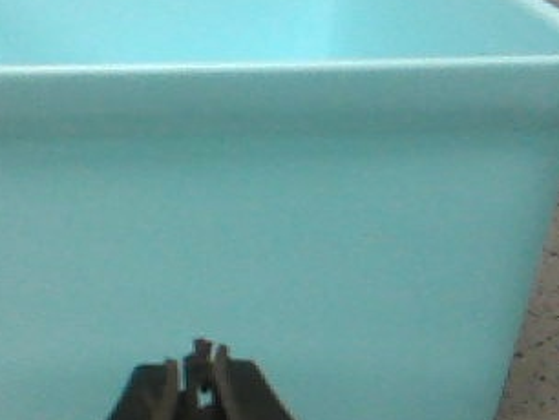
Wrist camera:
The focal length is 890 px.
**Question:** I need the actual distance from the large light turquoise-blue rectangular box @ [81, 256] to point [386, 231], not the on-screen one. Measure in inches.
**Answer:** 2.6 inches

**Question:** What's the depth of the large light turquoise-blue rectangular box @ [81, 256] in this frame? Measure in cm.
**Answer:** 19.2 centimeters

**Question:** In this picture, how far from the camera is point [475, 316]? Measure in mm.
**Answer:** 209 millimeters

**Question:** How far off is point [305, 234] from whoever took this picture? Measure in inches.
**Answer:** 7.6 inches

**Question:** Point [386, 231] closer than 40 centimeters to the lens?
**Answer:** yes

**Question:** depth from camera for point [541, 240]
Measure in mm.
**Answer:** 206 millimeters

